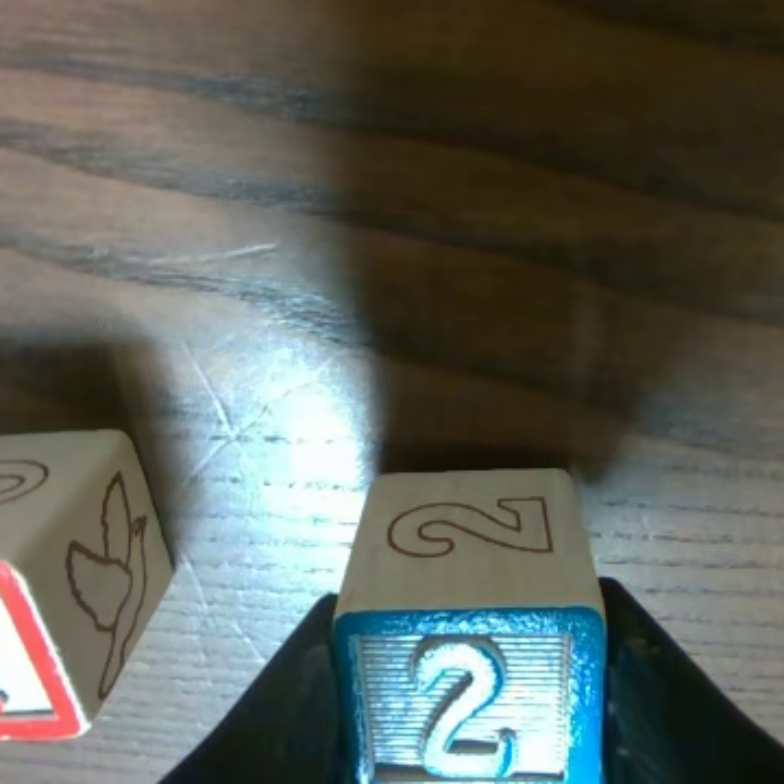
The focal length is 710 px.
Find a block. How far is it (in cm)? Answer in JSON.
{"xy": [471, 606], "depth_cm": 7.9}
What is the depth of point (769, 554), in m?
0.112
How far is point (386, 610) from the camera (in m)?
0.079
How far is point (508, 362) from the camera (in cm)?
9.9
